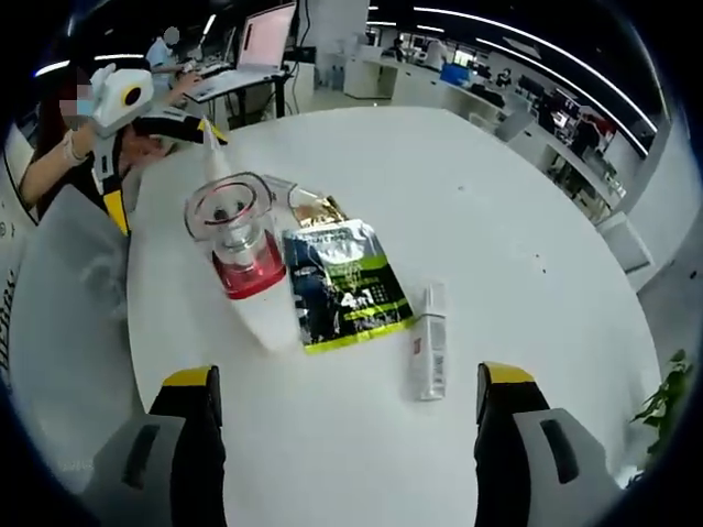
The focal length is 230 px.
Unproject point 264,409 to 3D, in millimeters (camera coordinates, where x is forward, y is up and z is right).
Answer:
(172, -134, -79)

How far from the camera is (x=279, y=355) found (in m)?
0.205

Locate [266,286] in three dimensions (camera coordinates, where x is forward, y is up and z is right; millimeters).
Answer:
(115, -12, -44)

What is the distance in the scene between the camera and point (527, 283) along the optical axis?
0.293 meters

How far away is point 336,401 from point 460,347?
14.5 centimetres

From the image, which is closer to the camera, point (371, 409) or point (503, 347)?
point (371, 409)

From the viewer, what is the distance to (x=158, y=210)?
0.994 feet

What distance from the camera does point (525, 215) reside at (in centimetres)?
40.8

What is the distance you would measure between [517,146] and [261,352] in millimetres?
2073

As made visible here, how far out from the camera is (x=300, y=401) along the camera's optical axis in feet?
0.598

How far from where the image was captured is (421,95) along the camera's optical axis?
1.988m

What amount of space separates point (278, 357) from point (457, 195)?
0.399 meters

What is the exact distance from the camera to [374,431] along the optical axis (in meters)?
0.171

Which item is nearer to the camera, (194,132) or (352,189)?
(194,132)

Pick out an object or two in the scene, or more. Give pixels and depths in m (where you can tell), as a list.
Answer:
- gold foil packet (314,209): 0.319 m
- red ring (249,274)
- clear round cap (228,209)
- big white round table (517,199): 0.443 m

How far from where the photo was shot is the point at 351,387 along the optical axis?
7.68 inches

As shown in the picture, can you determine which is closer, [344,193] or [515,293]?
[515,293]

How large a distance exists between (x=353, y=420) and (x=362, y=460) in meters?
0.042
